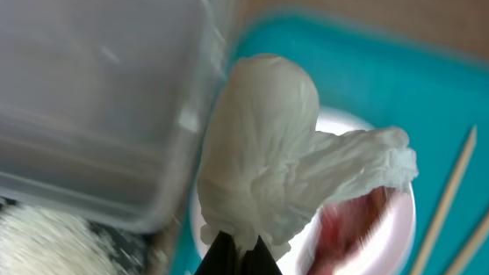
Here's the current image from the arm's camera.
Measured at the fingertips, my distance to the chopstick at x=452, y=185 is 24.9 cm.
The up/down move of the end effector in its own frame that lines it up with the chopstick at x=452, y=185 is 7.5 cm down.
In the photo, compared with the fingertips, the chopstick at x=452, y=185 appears higher.
